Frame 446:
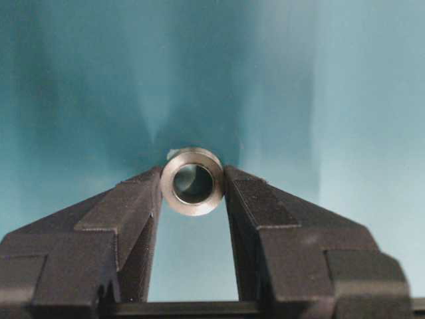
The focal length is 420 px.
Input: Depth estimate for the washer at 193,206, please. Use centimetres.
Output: Roughly 16 cm
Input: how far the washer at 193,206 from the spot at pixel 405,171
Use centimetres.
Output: Roughly 8 cm
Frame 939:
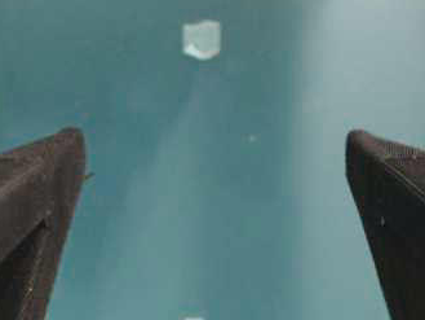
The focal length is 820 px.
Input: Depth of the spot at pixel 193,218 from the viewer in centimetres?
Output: Roughly 23 cm
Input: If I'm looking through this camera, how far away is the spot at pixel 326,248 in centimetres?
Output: Roughly 23 cm
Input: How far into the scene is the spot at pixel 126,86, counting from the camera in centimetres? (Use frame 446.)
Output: Roughly 14 cm
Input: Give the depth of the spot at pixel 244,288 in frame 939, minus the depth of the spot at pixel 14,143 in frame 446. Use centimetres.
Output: 8 cm
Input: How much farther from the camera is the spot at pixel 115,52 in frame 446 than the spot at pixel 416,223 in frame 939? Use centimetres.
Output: 3 cm
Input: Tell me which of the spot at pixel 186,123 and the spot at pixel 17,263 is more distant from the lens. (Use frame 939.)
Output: The spot at pixel 186,123
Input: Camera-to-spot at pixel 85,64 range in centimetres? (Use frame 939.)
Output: Roughly 25 cm
